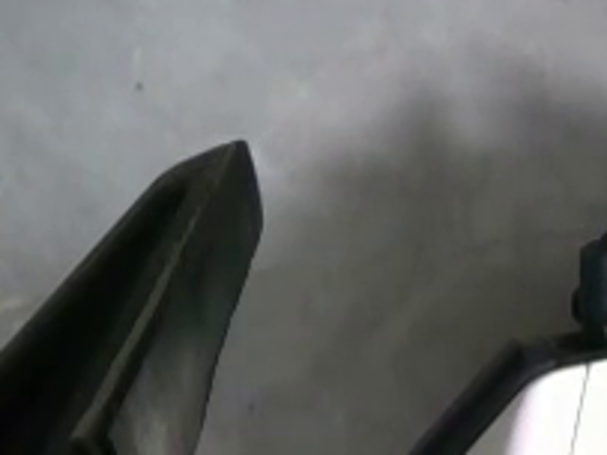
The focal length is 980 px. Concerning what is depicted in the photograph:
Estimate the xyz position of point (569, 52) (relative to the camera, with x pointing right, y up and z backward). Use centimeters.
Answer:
(18.2, 12.3, -66.1)

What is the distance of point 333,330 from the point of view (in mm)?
698

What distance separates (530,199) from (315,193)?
0.488 feet

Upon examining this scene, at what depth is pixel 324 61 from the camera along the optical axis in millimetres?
680

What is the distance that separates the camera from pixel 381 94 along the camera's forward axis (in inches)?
26.71

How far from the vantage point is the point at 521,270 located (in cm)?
68.0

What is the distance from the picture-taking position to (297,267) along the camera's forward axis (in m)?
0.697

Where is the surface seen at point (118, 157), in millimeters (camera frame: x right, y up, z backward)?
(-119, 47, -699)

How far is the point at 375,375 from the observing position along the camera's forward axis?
2.291 ft

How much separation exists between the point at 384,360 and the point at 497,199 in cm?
13.9

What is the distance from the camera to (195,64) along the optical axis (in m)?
0.689

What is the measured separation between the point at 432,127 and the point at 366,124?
0.147 feet

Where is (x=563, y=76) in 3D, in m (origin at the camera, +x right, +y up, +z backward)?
(0.178, 0.106, -0.663)

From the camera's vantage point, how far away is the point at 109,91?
0.696m

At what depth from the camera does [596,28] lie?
2.155 feet
